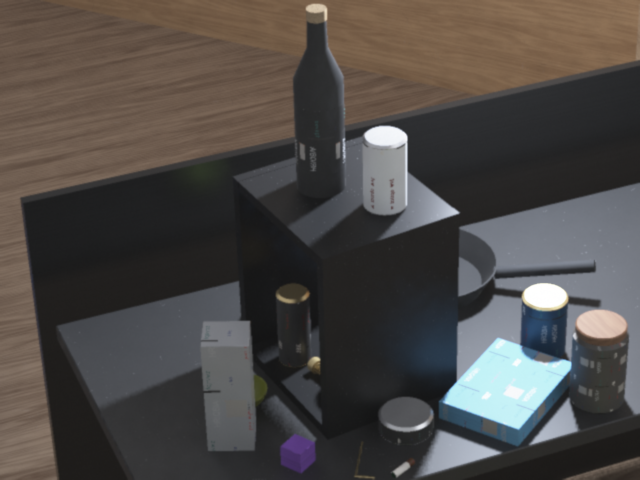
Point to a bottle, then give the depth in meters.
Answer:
[319, 113], 2.777 meters

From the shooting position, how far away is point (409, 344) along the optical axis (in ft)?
9.464

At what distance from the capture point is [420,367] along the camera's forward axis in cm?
292.1

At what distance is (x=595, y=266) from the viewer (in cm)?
317.0

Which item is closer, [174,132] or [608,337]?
[608,337]

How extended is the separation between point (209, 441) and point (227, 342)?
183mm

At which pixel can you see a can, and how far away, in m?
(405, 421), 2.868 m

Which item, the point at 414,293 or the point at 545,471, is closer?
the point at 414,293

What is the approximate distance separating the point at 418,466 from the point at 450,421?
0.390 ft

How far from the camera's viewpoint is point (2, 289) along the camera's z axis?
465.3cm

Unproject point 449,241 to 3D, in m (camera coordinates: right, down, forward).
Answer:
(0.196, 0.002, 2.826)

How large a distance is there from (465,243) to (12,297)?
1672 mm

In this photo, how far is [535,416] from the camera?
113.92 inches

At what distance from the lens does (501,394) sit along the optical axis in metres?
2.921

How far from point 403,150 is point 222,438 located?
1.720ft

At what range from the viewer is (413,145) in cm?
339.0

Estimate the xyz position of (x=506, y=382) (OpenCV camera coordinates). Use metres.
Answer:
(0.294, 0.225, 2.946)

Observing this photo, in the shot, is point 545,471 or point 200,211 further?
point 545,471

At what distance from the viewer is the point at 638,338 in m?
3.095
